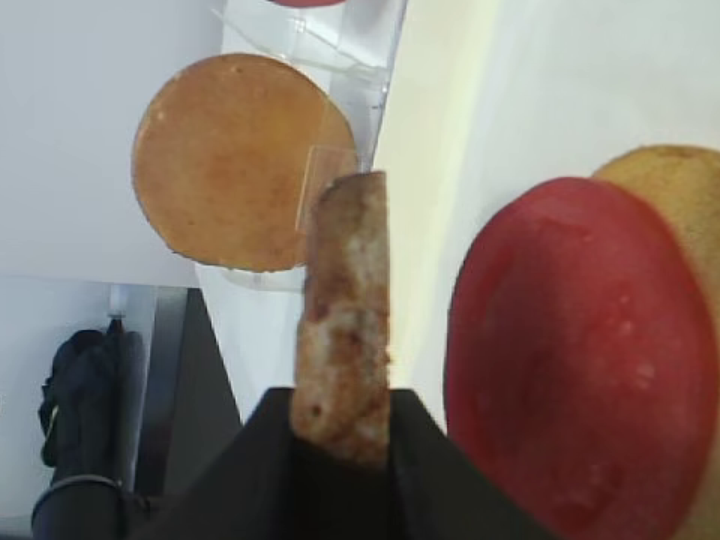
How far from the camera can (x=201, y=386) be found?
816mm

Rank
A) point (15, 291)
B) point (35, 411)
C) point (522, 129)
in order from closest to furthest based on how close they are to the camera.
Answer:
1. point (522, 129)
2. point (15, 291)
3. point (35, 411)

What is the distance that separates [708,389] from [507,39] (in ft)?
0.439

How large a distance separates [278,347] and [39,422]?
50.23 inches

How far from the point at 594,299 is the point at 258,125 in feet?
0.657

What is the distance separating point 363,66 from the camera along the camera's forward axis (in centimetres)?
31.9

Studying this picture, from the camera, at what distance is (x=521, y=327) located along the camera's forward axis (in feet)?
0.538

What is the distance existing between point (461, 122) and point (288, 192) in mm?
102

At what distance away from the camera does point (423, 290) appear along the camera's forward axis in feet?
0.863

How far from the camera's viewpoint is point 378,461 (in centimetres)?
9.8

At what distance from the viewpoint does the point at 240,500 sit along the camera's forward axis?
3.23 inches

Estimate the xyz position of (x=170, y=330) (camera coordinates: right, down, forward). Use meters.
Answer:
(-0.244, 0.078, 0.938)

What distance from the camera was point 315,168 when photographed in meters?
0.316

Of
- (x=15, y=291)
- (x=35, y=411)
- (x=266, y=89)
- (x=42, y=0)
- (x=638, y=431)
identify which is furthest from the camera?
(x=35, y=411)

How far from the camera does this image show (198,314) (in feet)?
2.897

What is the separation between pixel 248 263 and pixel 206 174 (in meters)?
0.045

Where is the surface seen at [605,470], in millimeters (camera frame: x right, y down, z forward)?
(46, 37, 138)

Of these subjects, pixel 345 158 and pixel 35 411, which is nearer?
pixel 345 158

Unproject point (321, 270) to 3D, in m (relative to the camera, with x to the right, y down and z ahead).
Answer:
(-0.006, 0.000, 0.106)

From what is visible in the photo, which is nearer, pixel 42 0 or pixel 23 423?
pixel 42 0

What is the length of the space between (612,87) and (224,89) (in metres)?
0.174

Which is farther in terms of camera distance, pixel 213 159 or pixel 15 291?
pixel 15 291

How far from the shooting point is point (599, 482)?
139 mm
